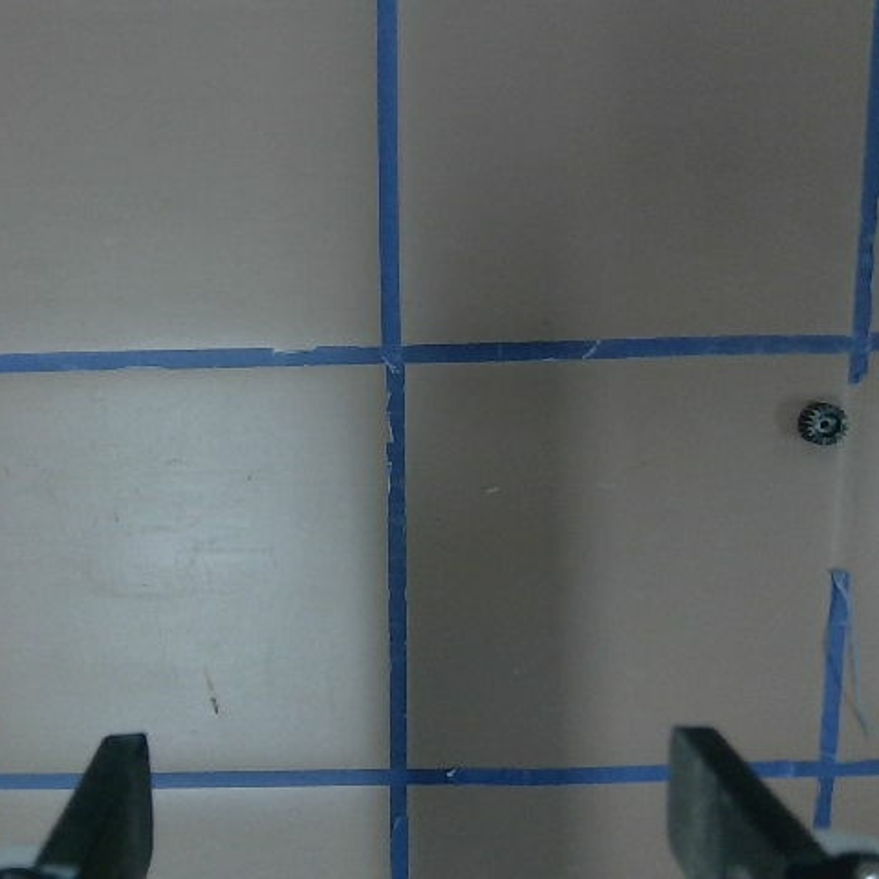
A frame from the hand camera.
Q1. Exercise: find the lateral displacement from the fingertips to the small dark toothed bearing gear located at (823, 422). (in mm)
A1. 239 millimeters right.

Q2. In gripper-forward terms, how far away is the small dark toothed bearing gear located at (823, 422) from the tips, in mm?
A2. 291 millimeters.

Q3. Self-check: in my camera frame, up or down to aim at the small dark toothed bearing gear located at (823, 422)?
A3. Up.

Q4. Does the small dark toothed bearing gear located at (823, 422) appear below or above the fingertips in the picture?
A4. Above.

